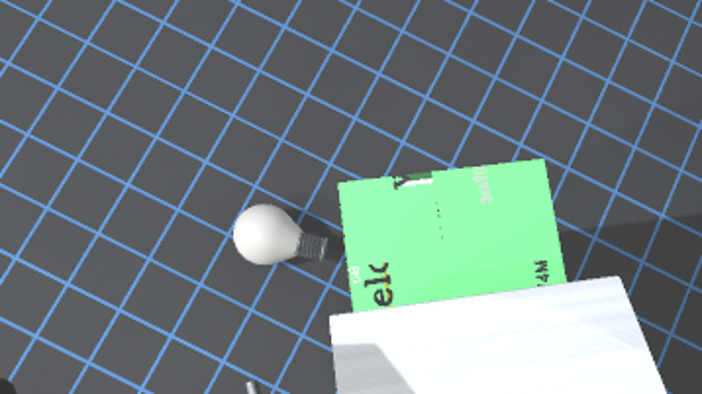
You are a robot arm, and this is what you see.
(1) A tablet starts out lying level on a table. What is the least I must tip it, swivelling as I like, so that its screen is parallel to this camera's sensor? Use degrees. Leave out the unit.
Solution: 15
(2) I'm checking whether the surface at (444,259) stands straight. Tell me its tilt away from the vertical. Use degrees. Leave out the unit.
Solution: 90
